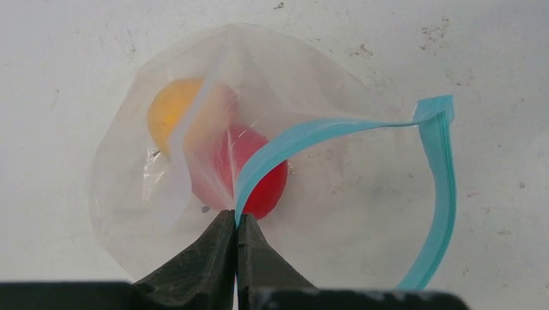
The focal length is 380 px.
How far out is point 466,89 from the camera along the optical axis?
360mm

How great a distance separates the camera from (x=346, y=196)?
0.355 meters

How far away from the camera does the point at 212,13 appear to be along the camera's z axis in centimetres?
39.7

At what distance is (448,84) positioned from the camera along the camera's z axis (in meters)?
0.362

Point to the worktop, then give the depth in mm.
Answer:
(16, 50), 414 mm

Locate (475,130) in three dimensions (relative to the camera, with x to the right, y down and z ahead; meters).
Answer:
(0.183, -0.022, 0.353)

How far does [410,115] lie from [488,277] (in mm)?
159

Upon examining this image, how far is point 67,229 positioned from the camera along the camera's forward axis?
0.377 meters

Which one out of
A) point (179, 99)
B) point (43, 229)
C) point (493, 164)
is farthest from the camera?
point (43, 229)

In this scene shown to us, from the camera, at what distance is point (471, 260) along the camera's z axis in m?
0.335

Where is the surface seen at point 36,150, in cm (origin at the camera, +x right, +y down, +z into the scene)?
(-26.0, -0.5, 39.3)

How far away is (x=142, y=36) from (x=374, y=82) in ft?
0.805

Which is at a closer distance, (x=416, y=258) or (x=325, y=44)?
(x=416, y=258)

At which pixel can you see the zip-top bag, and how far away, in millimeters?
[137, 197], 373 millimeters

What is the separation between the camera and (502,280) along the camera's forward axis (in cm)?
33.0

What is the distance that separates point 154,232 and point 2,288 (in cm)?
35.4

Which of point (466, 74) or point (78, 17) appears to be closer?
point (466, 74)

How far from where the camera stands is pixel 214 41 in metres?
0.390
